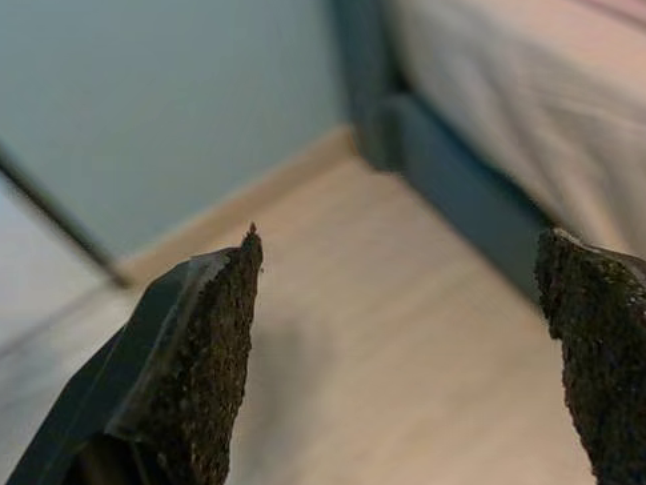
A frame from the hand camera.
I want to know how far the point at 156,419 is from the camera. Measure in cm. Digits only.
6.3
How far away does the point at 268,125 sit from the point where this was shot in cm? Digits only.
82.6
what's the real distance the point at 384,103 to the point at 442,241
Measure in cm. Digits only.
24.2
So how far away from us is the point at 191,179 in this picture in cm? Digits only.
82.5
